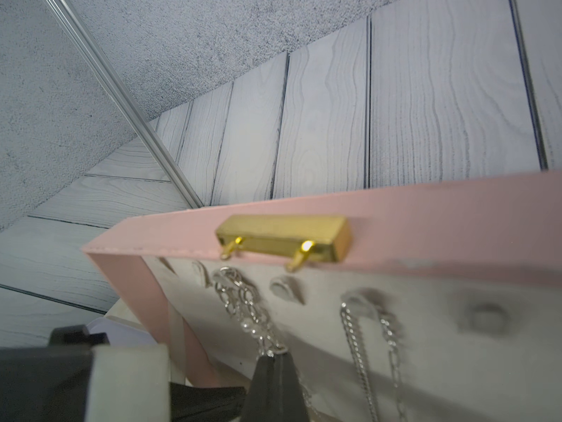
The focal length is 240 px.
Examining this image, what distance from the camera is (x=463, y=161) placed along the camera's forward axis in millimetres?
326

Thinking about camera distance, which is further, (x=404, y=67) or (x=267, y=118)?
(x=267, y=118)

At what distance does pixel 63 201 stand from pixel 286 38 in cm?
53.9

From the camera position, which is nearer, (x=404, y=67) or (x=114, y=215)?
(x=404, y=67)

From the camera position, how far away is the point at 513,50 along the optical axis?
0.27 meters

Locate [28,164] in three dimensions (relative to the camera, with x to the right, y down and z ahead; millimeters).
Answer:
(-502, -87, 448)

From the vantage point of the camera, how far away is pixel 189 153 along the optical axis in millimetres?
609

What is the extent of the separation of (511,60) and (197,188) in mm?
629

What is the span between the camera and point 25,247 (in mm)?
429

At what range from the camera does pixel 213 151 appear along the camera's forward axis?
0.56 m

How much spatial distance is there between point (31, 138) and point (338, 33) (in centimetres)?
59.4

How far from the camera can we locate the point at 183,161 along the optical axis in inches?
25.04

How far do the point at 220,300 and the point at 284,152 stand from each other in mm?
380

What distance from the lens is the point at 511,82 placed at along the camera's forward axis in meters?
0.28

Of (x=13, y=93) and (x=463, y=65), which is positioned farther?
(x=13, y=93)

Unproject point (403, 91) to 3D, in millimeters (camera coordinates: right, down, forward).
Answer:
(161, -146, 329)

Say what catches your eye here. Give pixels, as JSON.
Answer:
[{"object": "jewelry chain", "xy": [239, 299]}]

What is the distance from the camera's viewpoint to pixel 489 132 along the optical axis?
30.1 cm
